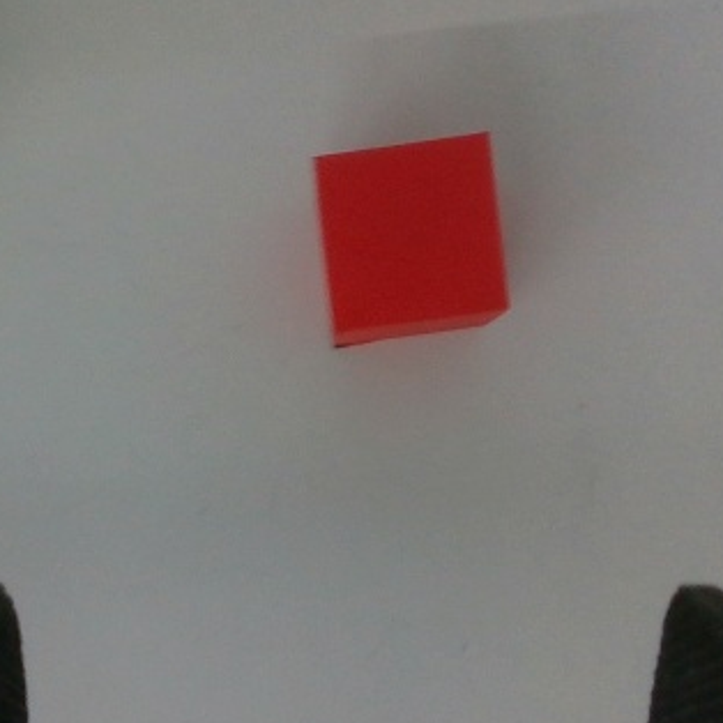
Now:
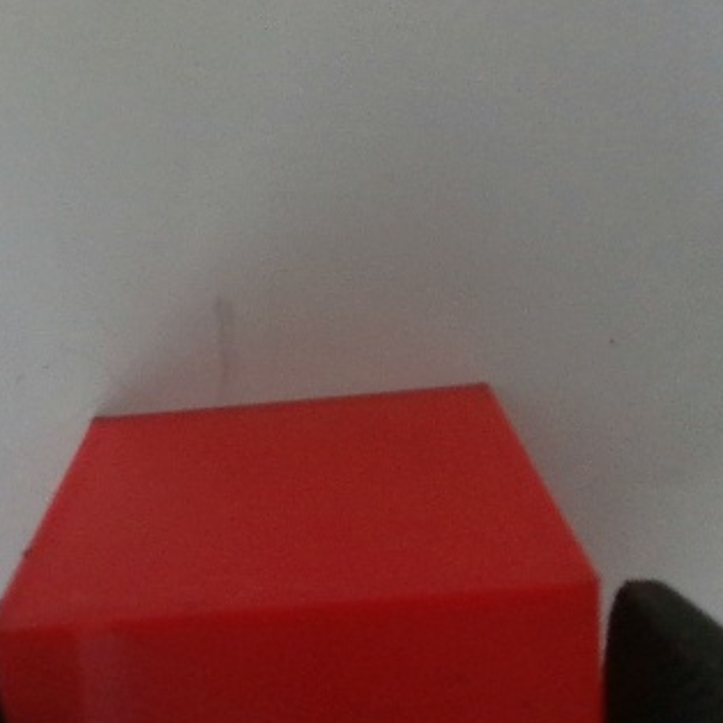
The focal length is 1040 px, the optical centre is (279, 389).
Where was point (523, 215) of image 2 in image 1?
[489, 114]
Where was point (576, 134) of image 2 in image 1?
[506, 84]
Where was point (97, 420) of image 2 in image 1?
[324, 200]
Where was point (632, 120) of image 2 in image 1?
[525, 79]
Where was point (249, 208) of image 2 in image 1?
[385, 114]
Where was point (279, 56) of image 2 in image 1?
[395, 60]
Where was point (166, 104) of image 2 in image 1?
[354, 77]
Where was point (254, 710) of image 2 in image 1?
[404, 183]
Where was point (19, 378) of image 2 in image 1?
[293, 184]
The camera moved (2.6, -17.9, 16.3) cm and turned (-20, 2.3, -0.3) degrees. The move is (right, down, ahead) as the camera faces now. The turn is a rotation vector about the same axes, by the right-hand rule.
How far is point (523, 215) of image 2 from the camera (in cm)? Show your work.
Match in image 1: (489, 114)
Lens distortion: small
Corrected for the turn = (489, 114) rotated by (20, -2.3, 0.3) degrees = (481, -328)
Parallax in y = -328 − 215 = -543 px
Pixels from centre = -328 − 389 = -717 px
Depth = (focal length × move down − pixels from centre × move ahead) / parallax = (1040 × (-17.9) − (-717) × 16.3) / (-543) = (-18616 − (-11687.1)) / (-543) = -6928.9 / (-543) = 12.8 cm
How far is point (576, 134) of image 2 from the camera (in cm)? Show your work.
Match in image 1: (506, 84)
Lens distortion: small
Corrected for the turn = (506, 84) rotated by (20, -2.3, 0.3) degrees = (504, -369)
Parallax in y = -369 − 134 = -503 px
Pixels from centre = -369 − 389 = -758 px
Depth = (focal length × move down − pixels from centre × move ahead) / parallax = (1040 × (-17.9) − (-758) × 16.3) / (-503) = (-18616 − (-12355.4)) / (-503) = -6260.6 / (-503) = 12.4 cm
